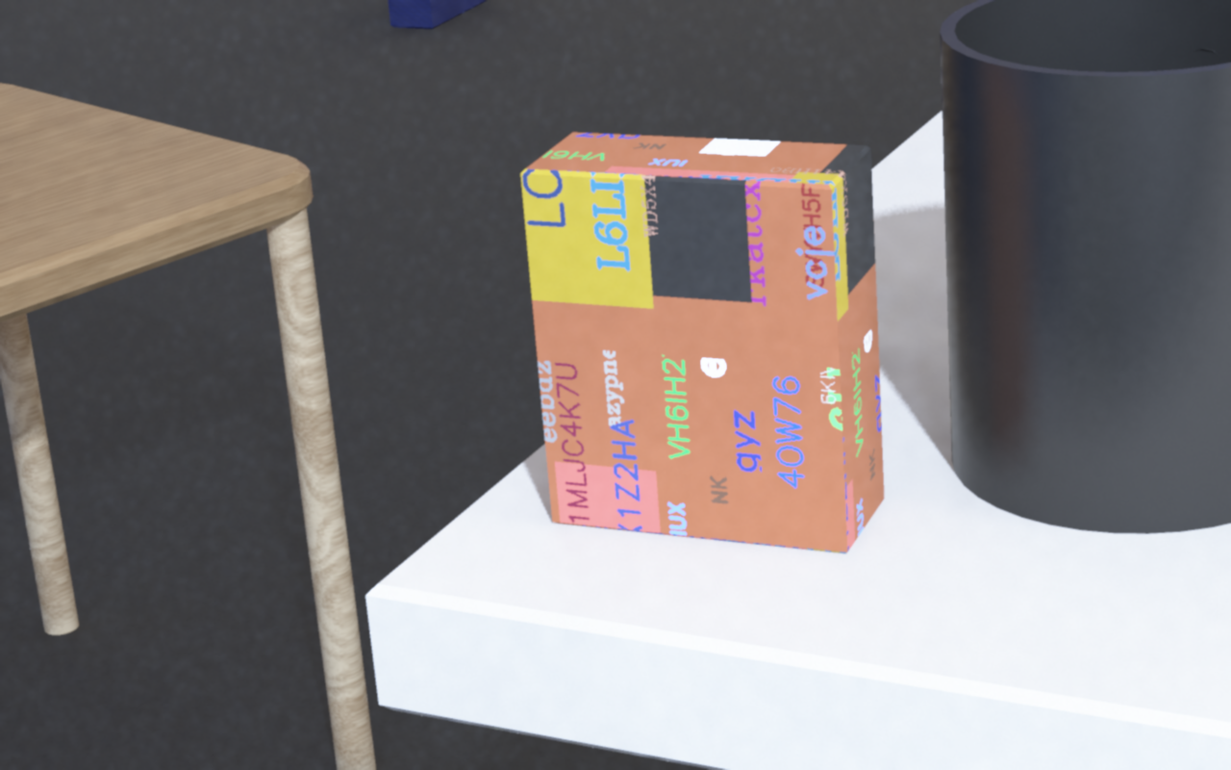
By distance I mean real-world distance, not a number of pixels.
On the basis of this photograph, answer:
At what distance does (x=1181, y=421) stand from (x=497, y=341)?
85.94 inches

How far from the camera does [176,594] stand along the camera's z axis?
7.257 feet

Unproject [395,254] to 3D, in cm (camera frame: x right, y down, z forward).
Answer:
(-24.9, -14.8, 298.1)

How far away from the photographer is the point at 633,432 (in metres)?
0.554

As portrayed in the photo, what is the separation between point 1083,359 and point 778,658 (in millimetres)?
89

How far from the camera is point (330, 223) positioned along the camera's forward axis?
10.177 ft

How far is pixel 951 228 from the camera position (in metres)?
0.556

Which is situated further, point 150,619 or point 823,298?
point 150,619

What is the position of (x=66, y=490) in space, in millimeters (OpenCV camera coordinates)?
(-507, 97, 2431)

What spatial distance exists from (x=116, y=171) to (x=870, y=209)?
4.229ft

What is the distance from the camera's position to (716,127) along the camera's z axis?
334.8cm

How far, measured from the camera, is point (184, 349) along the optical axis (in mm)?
2749

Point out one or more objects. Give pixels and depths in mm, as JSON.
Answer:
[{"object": "box", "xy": [708, 337], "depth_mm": 539}]

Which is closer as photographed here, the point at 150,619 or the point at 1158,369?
the point at 1158,369

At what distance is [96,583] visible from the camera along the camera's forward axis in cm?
224.2

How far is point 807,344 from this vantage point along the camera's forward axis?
1.741 ft

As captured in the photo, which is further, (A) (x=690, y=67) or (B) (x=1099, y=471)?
(A) (x=690, y=67)

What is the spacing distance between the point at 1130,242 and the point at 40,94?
5.085 ft
